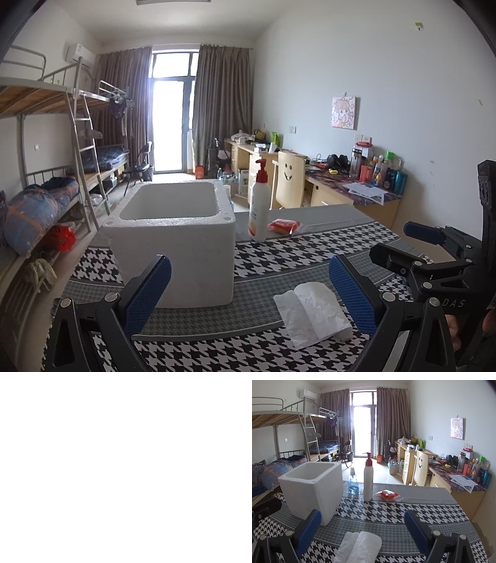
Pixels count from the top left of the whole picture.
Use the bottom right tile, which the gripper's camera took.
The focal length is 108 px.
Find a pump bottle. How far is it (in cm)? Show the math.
Position in the image: (368, 480)
Endpoints: (368, 501), (369, 452)
Span in pixels = sqrt((369 - 368)^2 + (501 - 452)^2) = 49 px
Physical span: about 19.5 cm
Depth = focal length * physical span / span in pixels = 108 * 19.5 / 49 = 43.0 cm
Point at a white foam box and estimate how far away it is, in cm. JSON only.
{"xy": [313, 489], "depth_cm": 24.8}
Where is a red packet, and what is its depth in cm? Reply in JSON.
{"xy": [388, 495], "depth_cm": 44.1}
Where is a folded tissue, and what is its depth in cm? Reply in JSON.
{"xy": [358, 550], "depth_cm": 22.0}
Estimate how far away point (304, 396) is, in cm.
222.1
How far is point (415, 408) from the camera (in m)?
2.376
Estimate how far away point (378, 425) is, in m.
3.342
